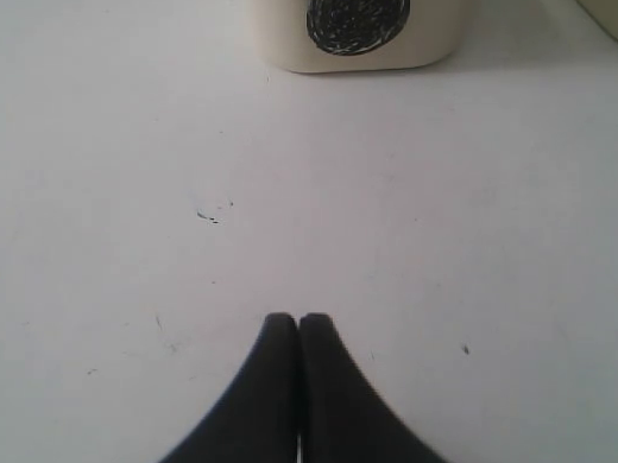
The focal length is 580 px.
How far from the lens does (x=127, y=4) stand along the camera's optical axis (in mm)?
511

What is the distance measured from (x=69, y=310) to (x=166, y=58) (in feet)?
0.782

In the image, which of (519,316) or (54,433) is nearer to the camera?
(54,433)

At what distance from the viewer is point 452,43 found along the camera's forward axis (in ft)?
1.391

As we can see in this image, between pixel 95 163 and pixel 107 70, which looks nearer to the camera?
pixel 95 163

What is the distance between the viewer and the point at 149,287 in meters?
0.288

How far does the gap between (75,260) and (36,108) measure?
0.516ft

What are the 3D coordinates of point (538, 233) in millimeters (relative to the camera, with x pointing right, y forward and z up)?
(119, 311, -1)

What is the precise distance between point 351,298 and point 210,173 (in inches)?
4.83

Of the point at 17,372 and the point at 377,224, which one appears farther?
the point at 377,224

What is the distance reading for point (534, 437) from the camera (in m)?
0.235

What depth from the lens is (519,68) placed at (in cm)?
42.4

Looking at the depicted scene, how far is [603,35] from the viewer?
0.450m

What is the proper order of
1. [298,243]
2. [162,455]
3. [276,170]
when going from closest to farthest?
[162,455] < [298,243] < [276,170]

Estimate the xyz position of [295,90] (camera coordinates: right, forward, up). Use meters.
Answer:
(-0.010, 0.411, 0.100)

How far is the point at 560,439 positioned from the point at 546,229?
0.381 feet

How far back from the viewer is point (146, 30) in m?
0.477

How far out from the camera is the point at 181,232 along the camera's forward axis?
315mm

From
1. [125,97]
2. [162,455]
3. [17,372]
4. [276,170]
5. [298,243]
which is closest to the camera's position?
[162,455]

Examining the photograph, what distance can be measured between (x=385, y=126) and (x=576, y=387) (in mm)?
194

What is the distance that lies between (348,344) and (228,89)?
0.227m

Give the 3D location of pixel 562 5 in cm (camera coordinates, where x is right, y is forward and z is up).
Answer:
(21.1, 48.9, 18.9)

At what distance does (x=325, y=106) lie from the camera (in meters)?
0.396
